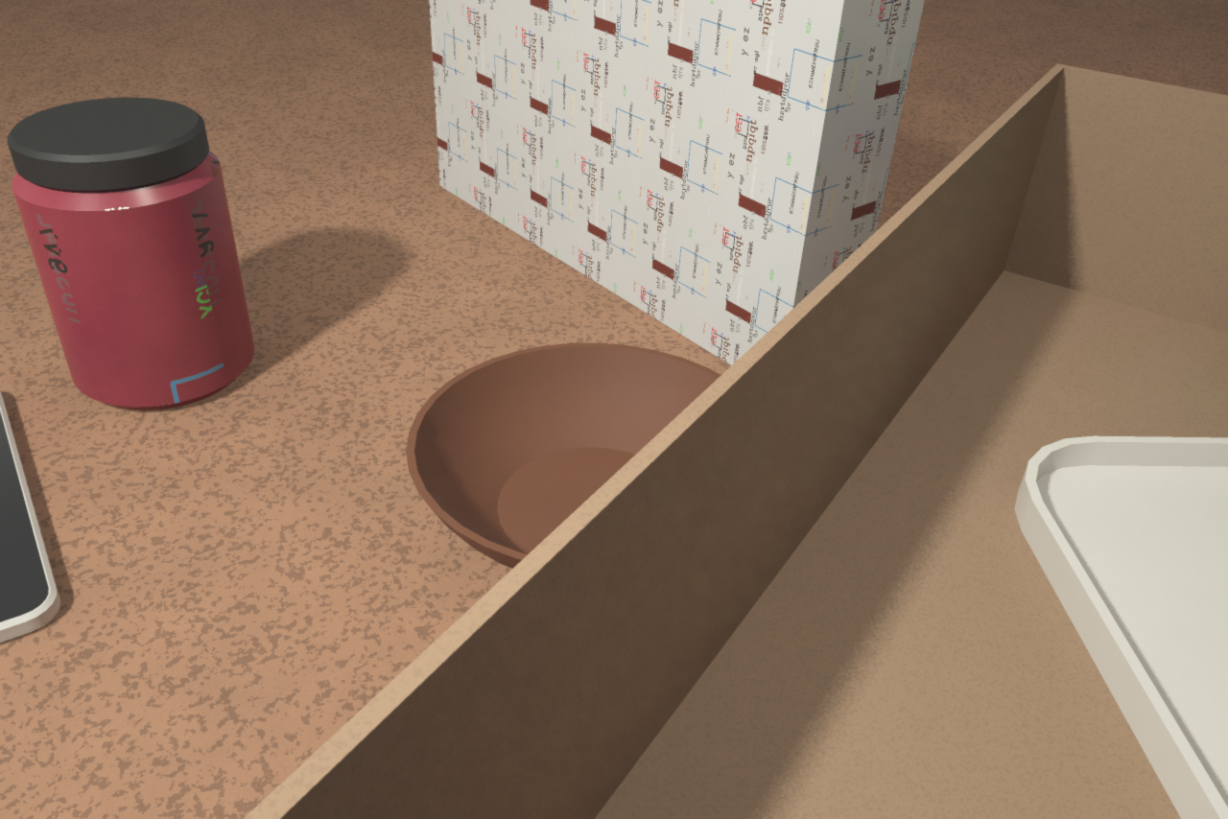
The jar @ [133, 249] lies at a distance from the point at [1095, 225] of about 0.477 meters.
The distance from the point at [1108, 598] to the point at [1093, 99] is 0.286 meters.
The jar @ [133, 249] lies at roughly 0.393 meters from the camera.
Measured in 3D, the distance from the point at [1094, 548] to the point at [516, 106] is 0.369 meters.
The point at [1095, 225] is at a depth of 0.546 meters.
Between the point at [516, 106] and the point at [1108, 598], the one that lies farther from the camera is the point at [516, 106].
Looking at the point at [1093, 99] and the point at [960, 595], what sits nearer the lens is the point at [960, 595].
